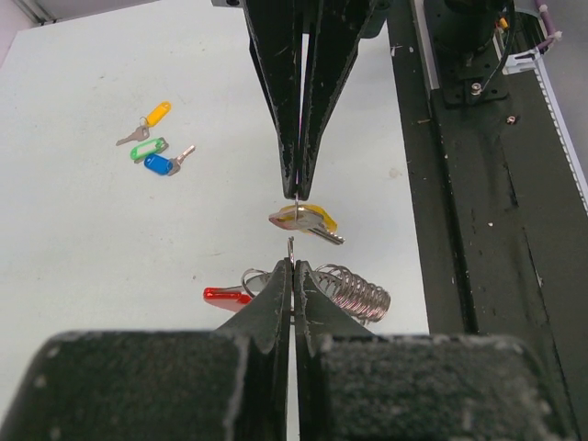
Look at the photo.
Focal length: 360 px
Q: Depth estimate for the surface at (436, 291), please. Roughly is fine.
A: 35 centimeters
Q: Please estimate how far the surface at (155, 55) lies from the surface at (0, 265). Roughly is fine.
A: 39 centimeters
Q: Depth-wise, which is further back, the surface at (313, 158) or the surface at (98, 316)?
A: The surface at (98, 316)
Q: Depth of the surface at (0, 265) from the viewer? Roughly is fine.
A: 48 centimeters
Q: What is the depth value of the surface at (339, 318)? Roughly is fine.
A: 9 centimeters
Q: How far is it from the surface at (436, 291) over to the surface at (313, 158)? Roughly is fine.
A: 26 centimeters
